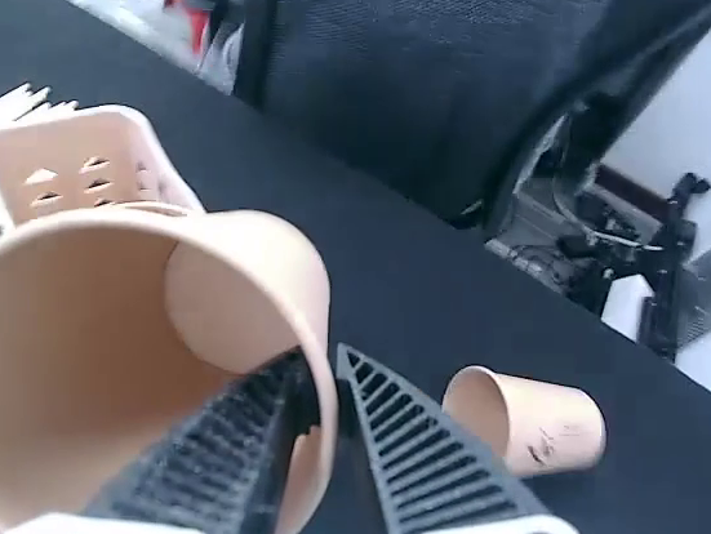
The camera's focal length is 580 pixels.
Operator: Can you estimate how far the point at column 434, row 27 is from the point at column 523, row 503 (inches)? No need to be exact.
Robot: Approximately 23 inches
Operator: What's the 3D distance the point at column 577, row 78 to the point at column 436, row 525 (inches)? No need to be exact.
Robot: Approximately 26 inches
Operator: I'm trying to figure out if the point at column 632, row 421 or the point at column 523, row 503 is closer to the camera. Which?
Robot: The point at column 523, row 503
Operator: Length of the straight line joining the point at column 618, row 425 and the point at column 170, row 200 (inches)? No need to be exact.
Robot: Approximately 14 inches
